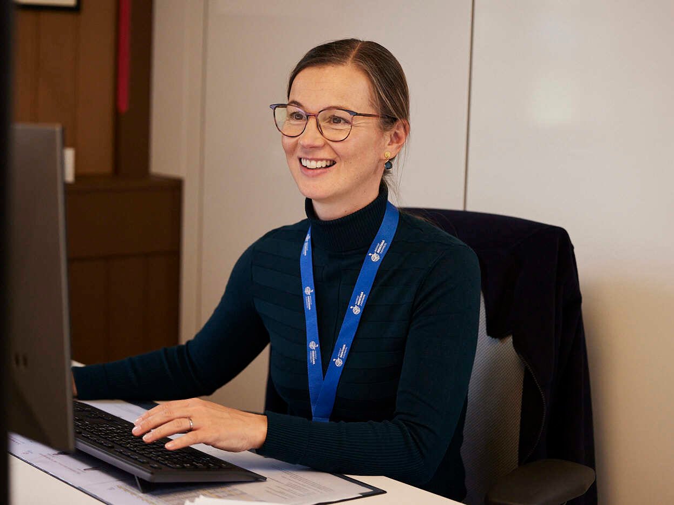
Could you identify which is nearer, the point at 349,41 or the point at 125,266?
the point at 349,41

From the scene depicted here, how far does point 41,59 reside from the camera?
3185 mm

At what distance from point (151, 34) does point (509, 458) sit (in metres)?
2.32

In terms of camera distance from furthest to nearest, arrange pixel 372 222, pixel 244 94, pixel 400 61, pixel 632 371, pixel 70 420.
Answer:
pixel 244 94, pixel 400 61, pixel 632 371, pixel 372 222, pixel 70 420

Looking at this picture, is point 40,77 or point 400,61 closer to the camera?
point 400,61

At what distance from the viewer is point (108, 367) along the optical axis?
159 cm

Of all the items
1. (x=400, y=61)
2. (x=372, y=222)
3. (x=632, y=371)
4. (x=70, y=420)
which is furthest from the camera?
(x=400, y=61)

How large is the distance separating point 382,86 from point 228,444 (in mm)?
682

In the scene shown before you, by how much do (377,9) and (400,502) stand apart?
68.8 inches

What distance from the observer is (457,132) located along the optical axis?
237cm

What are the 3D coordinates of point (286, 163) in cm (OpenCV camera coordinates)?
(-16, -28, 284)

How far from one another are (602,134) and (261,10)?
1307mm

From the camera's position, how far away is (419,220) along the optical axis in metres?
1.59

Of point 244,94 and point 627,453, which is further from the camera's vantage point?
point 244,94

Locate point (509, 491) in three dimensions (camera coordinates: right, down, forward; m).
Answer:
(0.25, 0.35, 1.29)

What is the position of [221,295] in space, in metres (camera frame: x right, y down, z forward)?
(-0.41, 0.15, 3.16)

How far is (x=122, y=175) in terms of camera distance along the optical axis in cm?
334

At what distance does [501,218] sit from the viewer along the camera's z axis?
5.61 feet

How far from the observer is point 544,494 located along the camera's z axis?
1294 mm

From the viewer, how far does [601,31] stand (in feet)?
6.78

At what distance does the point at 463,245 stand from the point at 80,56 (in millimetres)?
2202

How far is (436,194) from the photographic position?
244 cm

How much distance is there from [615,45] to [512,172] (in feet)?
1.29
